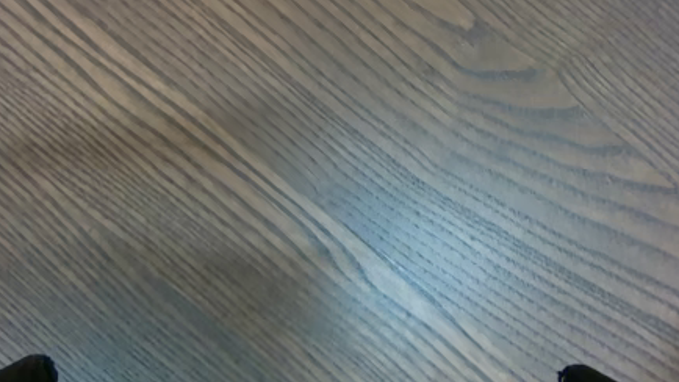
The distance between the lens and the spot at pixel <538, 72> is 25.9 cm.
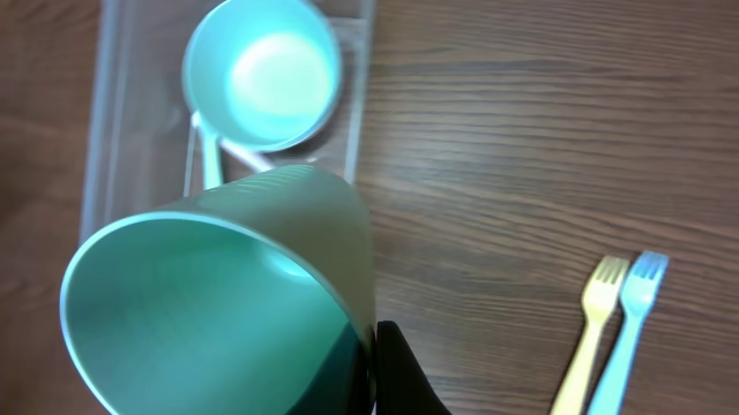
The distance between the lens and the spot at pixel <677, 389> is 30.7 cm.
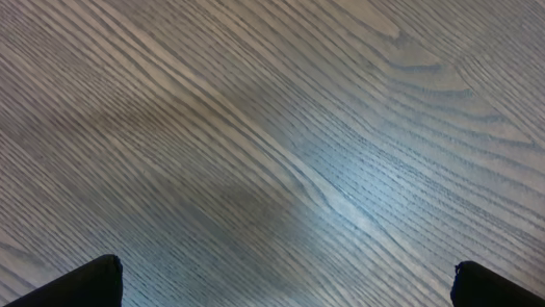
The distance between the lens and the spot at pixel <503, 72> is 24.6 cm.
